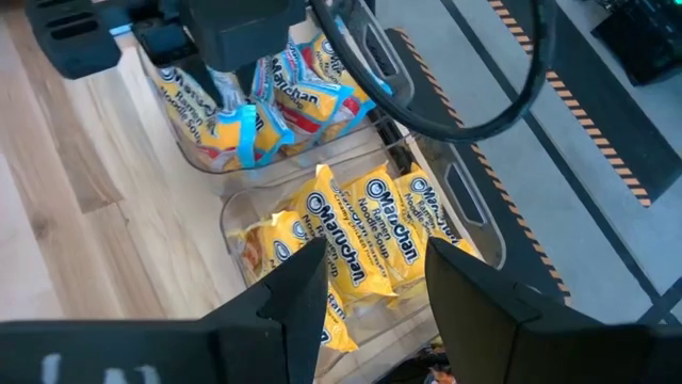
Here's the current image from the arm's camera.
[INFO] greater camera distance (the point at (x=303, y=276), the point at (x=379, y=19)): The point at (x=379, y=19)
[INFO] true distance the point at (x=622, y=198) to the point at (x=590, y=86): 2 ft
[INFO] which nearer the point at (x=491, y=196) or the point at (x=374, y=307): The point at (x=374, y=307)
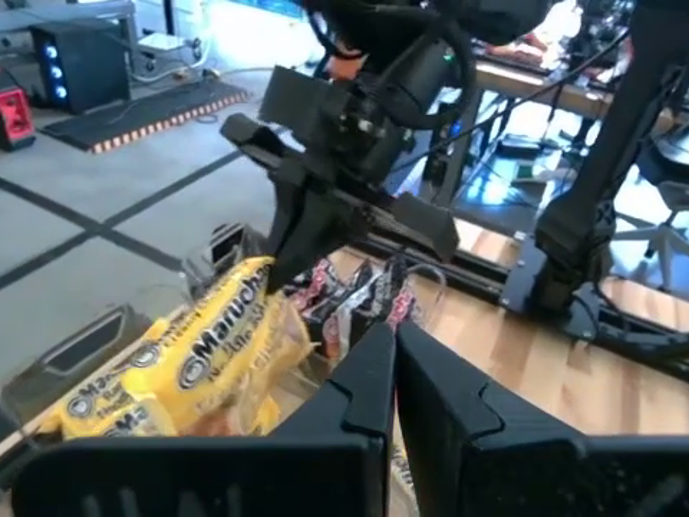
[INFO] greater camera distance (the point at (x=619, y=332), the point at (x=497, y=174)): The point at (x=497, y=174)
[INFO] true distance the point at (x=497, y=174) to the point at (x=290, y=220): 7 ft
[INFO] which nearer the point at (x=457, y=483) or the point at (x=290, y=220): The point at (x=457, y=483)
